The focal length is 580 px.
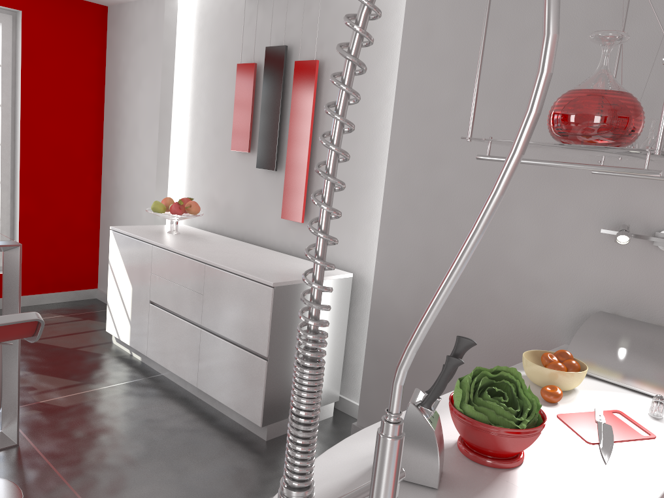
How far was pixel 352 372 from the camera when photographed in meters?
3.52

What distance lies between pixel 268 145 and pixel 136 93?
1.57 meters

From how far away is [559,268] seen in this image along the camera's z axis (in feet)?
7.87

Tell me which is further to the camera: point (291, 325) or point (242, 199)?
point (242, 199)

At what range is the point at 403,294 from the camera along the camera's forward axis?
2959mm

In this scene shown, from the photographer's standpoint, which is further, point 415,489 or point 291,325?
point 291,325

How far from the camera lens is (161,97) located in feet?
14.7

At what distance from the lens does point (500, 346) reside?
8.52 feet

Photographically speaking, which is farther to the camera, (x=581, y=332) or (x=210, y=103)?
(x=210, y=103)

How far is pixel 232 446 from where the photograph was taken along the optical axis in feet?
9.93

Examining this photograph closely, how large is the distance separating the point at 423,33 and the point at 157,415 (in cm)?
249

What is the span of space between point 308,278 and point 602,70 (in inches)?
79.4

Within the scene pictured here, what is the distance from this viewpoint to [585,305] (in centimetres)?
233

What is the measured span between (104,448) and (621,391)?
2353 millimetres

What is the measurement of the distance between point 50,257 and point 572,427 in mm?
4670

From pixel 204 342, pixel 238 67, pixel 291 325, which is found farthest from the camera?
pixel 238 67

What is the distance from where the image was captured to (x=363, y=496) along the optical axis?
737mm

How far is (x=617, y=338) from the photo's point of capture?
2.05 metres

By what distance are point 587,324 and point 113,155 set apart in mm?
4231

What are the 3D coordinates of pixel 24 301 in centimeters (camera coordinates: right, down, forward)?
(-262, 45, 494)

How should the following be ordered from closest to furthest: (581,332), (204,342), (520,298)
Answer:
1. (581,332)
2. (520,298)
3. (204,342)

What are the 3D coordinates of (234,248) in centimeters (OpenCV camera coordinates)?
(-64, -1, 380)

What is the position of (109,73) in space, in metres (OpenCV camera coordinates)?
(-1.94, -1.53, 5.05)
